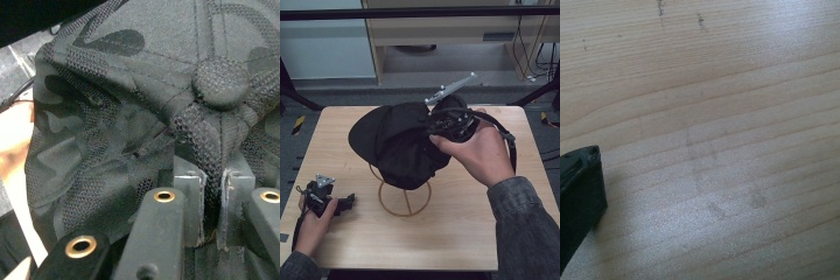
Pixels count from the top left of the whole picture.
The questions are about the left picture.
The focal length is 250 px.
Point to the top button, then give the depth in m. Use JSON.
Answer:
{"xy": [219, 82], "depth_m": 0.079}

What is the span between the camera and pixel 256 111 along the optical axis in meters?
0.083

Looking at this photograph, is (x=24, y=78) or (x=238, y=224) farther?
(x=24, y=78)

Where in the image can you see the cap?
[126,88]

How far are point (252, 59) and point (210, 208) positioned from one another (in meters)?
0.054

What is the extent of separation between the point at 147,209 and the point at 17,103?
39.3cm

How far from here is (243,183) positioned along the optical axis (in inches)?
2.90

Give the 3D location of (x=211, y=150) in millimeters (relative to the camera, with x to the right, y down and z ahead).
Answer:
(24, 4, 81)

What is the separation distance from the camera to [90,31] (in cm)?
9.6

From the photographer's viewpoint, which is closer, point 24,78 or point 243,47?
point 243,47

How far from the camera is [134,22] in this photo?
9.3 cm

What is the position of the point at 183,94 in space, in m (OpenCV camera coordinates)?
(0.015, -0.015, 0.083)

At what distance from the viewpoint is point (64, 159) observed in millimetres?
118

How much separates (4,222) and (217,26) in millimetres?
569

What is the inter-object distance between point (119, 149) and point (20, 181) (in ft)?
1.336

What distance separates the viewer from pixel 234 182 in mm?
74

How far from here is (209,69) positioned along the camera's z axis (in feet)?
0.266

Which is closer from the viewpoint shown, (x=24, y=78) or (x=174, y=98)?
(x=174, y=98)

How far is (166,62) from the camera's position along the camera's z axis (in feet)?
0.283
